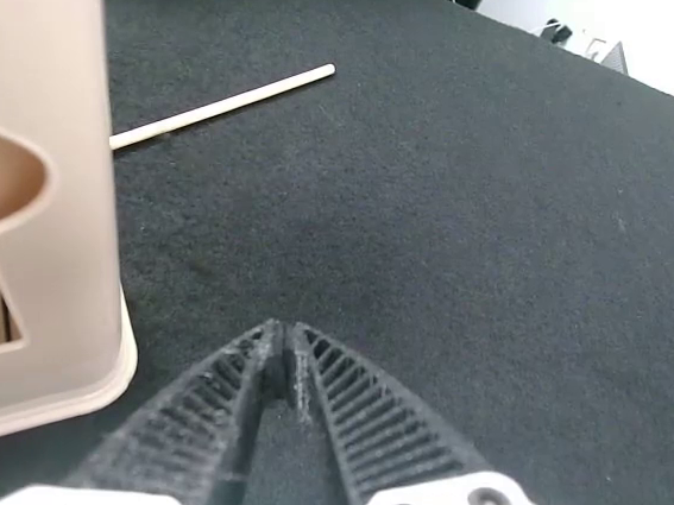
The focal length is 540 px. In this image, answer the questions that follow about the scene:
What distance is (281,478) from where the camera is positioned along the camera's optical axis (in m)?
0.176

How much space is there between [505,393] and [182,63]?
0.221 metres

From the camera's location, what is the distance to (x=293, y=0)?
33.8 cm

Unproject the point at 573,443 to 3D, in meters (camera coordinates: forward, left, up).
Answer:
(0.211, -0.090, -0.073)

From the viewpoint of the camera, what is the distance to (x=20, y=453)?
162mm

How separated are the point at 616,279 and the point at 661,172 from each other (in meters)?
0.104

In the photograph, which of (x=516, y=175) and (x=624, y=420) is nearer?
(x=624, y=420)

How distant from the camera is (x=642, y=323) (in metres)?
0.255

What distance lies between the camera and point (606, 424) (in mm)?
219

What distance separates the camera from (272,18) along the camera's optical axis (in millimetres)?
320

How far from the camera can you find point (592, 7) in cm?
119.5

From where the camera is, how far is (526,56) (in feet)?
1.224

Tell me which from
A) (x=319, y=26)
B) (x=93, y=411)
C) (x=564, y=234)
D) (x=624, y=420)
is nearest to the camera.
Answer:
(x=93, y=411)

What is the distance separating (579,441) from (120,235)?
0.640 ft

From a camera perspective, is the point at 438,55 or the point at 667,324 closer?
the point at 667,324

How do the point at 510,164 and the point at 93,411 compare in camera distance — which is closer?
the point at 93,411

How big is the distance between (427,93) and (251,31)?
4.24 inches

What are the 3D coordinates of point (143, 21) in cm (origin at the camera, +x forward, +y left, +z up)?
(28.8, 10.5, 12.5)

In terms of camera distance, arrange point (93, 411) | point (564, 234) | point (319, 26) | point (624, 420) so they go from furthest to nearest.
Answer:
point (319, 26) → point (564, 234) → point (624, 420) → point (93, 411)

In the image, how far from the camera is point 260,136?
0.261 metres

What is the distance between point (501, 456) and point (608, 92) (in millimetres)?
277

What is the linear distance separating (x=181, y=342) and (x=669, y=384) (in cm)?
20.6

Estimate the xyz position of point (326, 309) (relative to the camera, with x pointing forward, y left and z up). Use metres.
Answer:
(0.216, 0.004, -0.023)
